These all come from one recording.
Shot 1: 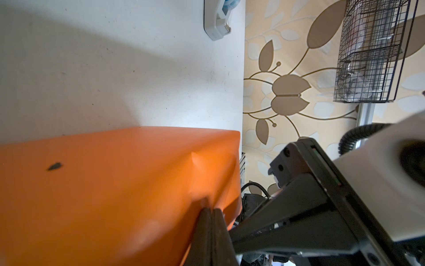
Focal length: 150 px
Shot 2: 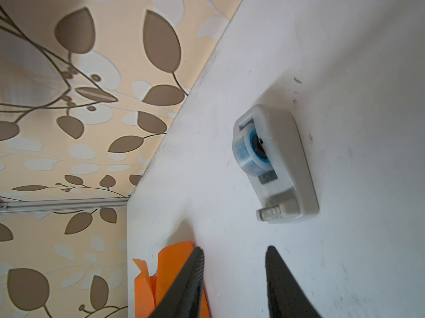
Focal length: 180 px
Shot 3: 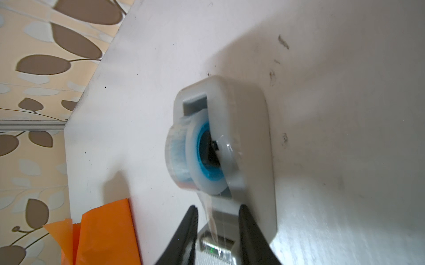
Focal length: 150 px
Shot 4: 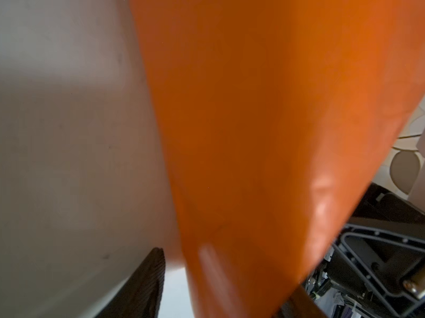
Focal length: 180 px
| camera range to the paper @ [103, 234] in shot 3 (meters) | 0.223 |
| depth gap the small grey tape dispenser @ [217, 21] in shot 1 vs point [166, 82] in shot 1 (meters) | 0.072 |
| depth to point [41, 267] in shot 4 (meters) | 0.068 |
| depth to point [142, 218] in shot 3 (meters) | 0.241 |
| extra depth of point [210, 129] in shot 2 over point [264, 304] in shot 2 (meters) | 0.130 |
